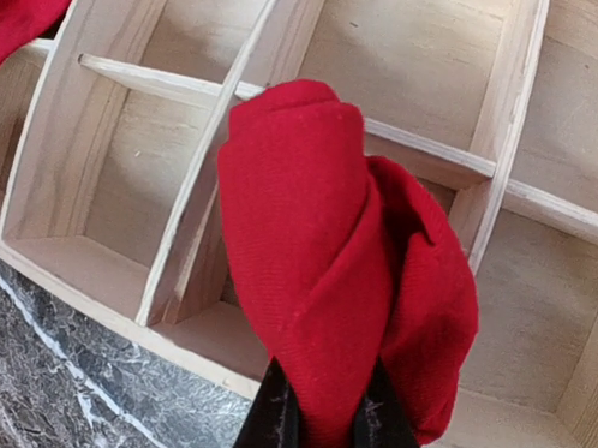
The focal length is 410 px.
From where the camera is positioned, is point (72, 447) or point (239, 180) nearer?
point (239, 180)

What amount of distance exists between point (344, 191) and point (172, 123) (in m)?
0.120

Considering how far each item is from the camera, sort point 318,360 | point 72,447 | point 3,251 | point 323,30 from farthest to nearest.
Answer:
point 72,447
point 323,30
point 3,251
point 318,360

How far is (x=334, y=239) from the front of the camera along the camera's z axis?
0.066 m

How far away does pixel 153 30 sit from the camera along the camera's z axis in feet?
0.543

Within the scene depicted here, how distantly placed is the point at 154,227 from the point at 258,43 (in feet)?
0.306

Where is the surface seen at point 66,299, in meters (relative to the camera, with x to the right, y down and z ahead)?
(-0.076, 0.025, 0.119)

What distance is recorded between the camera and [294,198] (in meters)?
0.067

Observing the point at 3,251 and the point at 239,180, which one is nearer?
the point at 239,180

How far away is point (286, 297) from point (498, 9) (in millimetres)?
140

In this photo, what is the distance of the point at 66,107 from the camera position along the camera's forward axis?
0.136 meters

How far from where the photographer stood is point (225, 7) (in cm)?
15.9

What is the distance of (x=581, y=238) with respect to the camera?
0.440 ft

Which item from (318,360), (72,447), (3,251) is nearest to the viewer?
(318,360)

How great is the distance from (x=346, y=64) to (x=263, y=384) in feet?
0.420

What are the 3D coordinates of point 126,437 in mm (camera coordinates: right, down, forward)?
(-88, 108, 177)

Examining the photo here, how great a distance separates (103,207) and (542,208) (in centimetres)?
17.2

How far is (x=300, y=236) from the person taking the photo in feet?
0.217

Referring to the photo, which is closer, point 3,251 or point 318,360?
point 318,360

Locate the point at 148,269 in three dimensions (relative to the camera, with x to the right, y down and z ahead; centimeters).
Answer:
(-6.4, 1.9, 16.6)

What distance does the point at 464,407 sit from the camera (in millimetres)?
125

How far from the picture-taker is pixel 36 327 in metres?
0.187

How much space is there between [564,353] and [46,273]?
7.65 inches
